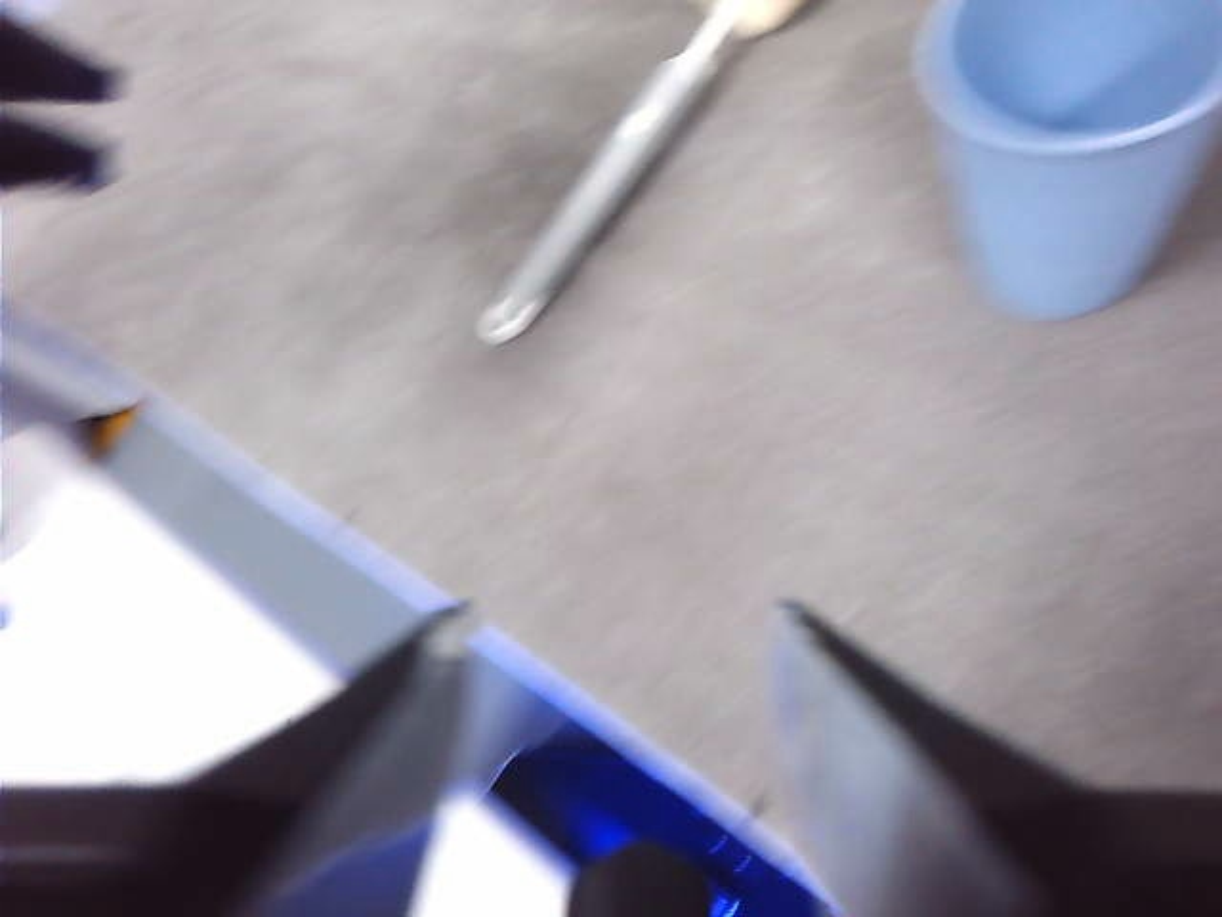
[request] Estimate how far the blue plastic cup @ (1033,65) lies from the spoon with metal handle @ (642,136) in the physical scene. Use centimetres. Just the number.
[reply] 17.5
